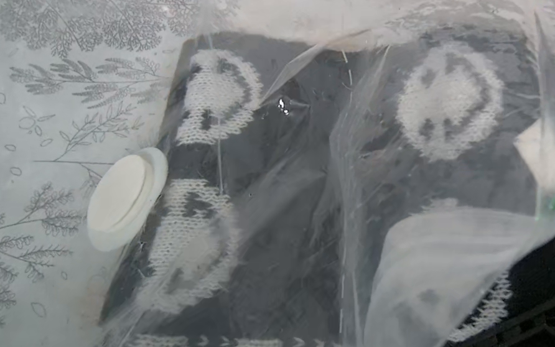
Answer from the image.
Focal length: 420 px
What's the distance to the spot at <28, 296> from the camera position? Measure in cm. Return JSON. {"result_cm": 24.8}
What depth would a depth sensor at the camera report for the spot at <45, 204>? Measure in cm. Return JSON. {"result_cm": 26.6}
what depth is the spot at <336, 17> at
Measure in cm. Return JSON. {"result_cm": 31.7}
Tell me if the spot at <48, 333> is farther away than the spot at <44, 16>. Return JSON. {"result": false}
